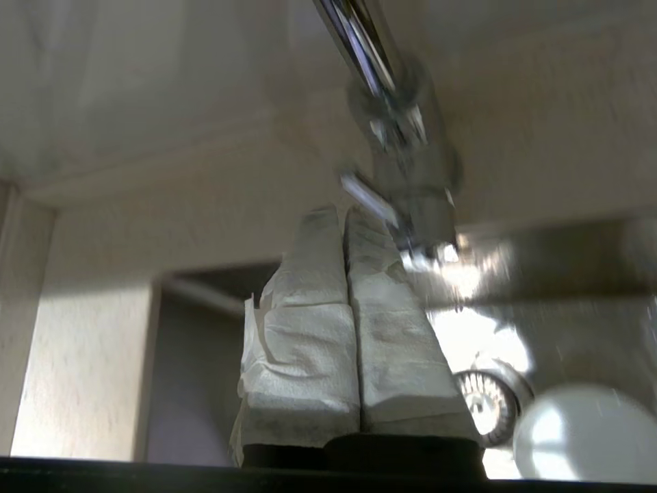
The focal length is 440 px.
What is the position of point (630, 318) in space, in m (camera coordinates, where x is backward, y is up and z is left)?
(-0.436, -0.069, -0.286)

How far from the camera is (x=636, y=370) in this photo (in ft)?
1.378

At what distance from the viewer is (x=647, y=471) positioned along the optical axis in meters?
0.390

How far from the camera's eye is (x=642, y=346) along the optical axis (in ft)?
1.394

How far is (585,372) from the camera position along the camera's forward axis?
43.7 centimetres

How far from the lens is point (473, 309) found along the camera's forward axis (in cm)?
50.8

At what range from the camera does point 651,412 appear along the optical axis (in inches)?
15.96

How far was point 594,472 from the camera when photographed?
40.6 cm

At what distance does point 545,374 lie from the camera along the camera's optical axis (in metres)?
0.450

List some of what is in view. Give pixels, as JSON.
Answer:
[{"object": "bowl", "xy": [599, 438]}]
